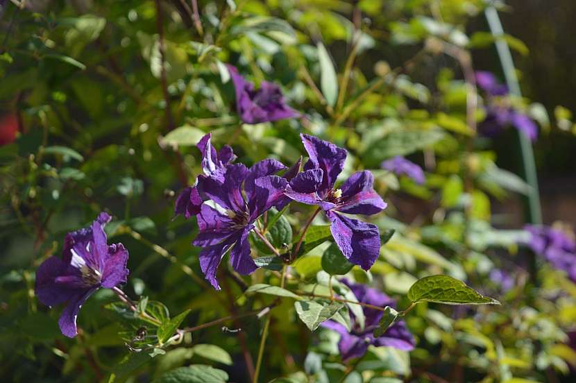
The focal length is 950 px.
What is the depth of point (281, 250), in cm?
76.4
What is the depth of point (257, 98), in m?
0.912
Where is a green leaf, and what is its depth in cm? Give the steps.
Location: (446, 292)
Edges: (410, 287), (499, 302)
Apparent span = √((499 - 410)² + (302 - 287)²) = 90 px
True span ≈ 7.0 cm
Distance = focal length × true span / apparent span = 950 × 7.0 / 90 = 73.9 cm
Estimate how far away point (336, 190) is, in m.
0.761
